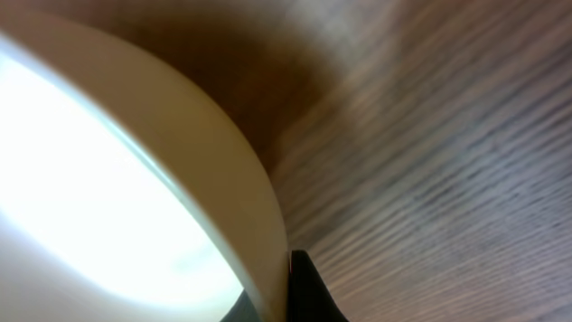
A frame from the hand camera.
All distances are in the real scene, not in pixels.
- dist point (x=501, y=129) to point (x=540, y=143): 1.4 cm.
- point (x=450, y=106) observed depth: 10.7 cm.
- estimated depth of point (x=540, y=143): 10.5 cm.
